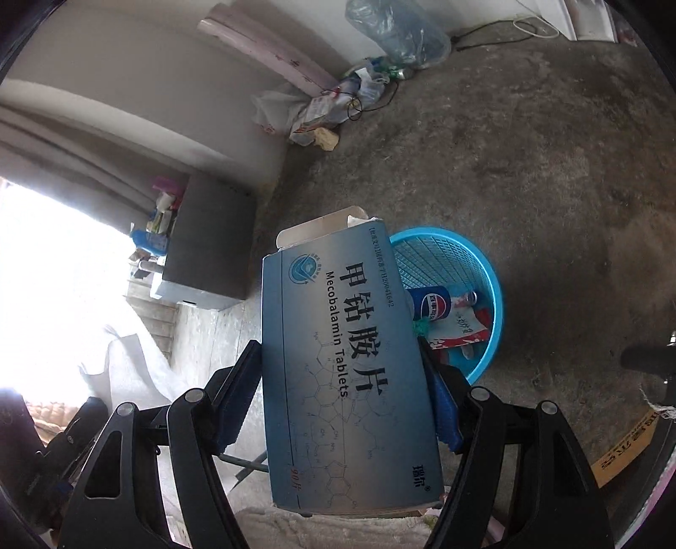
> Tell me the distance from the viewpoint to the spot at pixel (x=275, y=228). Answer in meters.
Roughly 1.081 m.
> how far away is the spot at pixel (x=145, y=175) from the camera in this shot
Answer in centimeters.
104.8 cm or so.
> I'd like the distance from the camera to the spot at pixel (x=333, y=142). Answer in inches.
It's 36.9 in away.
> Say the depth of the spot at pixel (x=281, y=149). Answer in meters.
That's 1.205 m.
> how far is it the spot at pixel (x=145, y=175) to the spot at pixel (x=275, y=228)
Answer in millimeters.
Straight line: 851 mm.
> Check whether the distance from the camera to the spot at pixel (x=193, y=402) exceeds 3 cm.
Yep
